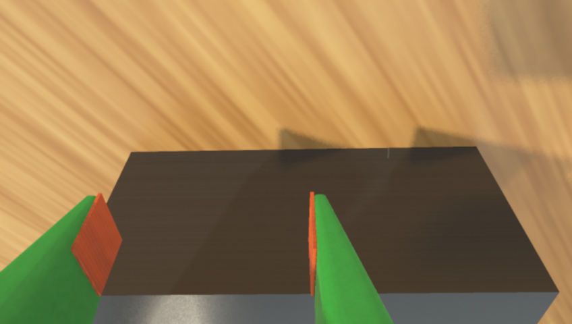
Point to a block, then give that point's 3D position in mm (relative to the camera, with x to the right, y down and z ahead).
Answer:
(255,237), at (-9, 23, 123)

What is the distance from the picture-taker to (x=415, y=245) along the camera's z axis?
0.392 ft

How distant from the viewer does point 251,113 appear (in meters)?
0.146

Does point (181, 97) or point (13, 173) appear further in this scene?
point (13, 173)

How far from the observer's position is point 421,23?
125mm

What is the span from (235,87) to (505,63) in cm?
8.9

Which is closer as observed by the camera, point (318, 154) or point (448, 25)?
point (448, 25)

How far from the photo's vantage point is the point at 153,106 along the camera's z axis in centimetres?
14.4

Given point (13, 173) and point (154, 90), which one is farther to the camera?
point (13, 173)

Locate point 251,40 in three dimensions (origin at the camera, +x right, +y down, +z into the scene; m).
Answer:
(-0.011, -0.038, 0.128)

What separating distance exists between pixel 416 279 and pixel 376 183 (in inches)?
1.51

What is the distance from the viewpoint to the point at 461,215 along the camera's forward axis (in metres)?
0.128

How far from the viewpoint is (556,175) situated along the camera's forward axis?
6.43 inches

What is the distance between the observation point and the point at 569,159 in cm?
15.8

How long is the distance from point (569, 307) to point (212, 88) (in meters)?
0.224

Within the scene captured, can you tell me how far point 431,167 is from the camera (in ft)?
0.478

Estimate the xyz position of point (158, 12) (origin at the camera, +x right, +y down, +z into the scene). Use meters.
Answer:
(-0.038, -0.045, 0.123)

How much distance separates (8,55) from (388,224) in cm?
13.2
